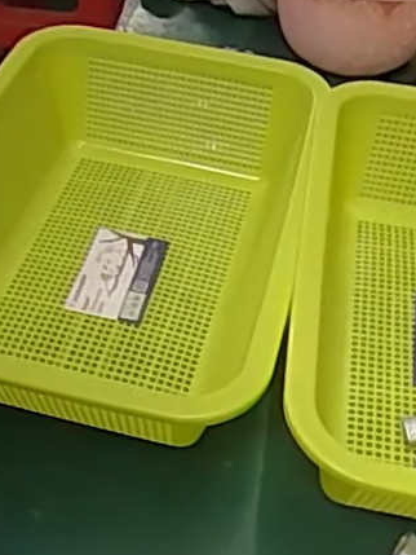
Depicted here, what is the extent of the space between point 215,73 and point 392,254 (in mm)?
153

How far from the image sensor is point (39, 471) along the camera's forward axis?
36.0cm

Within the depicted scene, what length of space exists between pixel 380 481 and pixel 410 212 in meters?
0.24

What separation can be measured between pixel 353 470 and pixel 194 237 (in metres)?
0.21

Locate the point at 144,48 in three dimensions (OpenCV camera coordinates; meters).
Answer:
(-0.039, -0.139, 0.486)

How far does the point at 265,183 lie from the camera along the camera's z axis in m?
0.51

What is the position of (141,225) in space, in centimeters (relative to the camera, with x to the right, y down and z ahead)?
(-4.1, -3.1, 47.7)

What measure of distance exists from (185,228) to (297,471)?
17.3cm

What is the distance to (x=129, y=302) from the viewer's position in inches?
17.10

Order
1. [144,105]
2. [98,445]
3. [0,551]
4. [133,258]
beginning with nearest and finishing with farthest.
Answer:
[0,551], [98,445], [133,258], [144,105]

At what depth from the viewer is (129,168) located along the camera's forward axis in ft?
1.69

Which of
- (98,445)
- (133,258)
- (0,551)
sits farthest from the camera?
(133,258)

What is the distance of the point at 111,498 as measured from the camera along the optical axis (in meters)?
0.36

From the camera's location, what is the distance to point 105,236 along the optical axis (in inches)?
18.38

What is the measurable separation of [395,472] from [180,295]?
0.19 meters

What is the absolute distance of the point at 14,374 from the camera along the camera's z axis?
0.31 metres

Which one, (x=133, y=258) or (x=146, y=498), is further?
(x=133, y=258)

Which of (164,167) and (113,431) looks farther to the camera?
(164,167)

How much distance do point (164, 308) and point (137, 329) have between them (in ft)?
0.07

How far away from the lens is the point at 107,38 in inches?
19.07

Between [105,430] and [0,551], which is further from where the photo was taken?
[105,430]

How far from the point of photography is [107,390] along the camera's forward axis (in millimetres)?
314

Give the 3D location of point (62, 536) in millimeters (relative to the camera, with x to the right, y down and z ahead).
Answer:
(-66, 116, 346)
